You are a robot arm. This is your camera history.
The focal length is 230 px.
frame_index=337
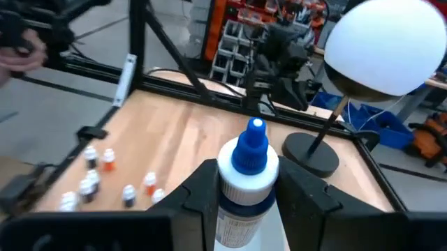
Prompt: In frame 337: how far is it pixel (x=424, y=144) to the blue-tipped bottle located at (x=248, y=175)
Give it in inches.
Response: 118.4 in

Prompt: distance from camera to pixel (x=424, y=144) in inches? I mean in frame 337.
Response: 90.6 in

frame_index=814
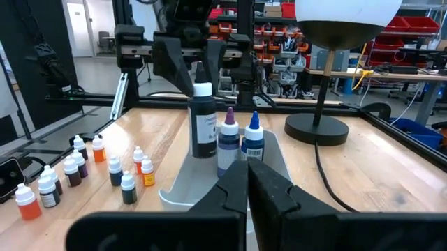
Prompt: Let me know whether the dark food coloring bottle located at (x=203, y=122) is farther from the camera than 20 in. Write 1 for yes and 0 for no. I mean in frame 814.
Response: 0

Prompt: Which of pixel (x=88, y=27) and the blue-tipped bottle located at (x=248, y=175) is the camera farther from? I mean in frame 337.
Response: pixel (x=88, y=27)

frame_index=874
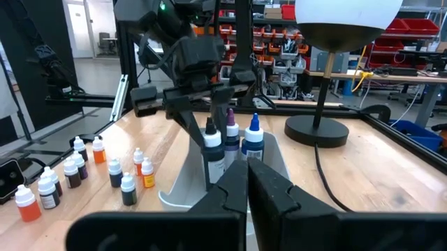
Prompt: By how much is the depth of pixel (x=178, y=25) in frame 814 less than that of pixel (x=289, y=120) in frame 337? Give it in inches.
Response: 16.7 in

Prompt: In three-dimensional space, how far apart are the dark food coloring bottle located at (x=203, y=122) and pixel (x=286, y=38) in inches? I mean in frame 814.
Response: 79.3 in

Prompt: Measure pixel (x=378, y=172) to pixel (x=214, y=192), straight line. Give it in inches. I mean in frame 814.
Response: 18.0 in

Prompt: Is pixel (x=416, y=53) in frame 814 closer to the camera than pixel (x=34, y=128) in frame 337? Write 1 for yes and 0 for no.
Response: 0

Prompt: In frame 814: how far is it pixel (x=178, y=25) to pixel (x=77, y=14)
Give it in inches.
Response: 187.1 in

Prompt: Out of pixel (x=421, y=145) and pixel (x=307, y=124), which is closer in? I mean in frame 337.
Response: pixel (x=307, y=124)

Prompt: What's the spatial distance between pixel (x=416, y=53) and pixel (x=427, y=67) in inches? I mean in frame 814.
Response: 23.1 in

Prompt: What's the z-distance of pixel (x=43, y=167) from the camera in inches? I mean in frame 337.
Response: 15.4 in

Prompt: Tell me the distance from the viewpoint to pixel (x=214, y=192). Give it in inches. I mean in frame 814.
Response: 2.7 in

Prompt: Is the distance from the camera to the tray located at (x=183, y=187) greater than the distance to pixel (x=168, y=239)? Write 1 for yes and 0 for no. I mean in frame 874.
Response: 1

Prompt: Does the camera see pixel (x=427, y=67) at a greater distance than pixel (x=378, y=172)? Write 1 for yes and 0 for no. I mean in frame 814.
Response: 1

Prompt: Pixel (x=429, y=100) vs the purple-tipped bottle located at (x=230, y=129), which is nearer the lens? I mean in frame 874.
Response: the purple-tipped bottle located at (x=230, y=129)

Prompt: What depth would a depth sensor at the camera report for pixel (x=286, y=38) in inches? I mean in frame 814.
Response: 80.3 in

